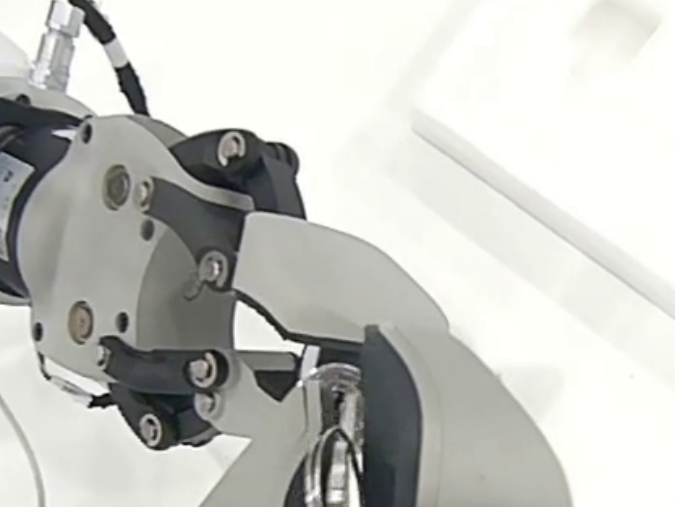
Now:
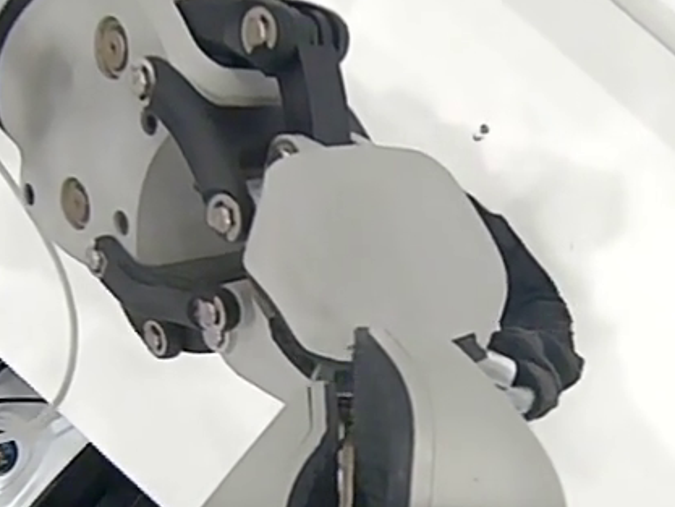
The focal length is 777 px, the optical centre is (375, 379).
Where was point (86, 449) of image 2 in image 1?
out of view
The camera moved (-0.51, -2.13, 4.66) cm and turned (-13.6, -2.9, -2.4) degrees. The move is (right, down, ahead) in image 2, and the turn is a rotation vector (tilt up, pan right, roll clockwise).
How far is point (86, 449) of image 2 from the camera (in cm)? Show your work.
In image 1: out of view, so can't triangulate
Estimated depth ≈ 78.6 cm
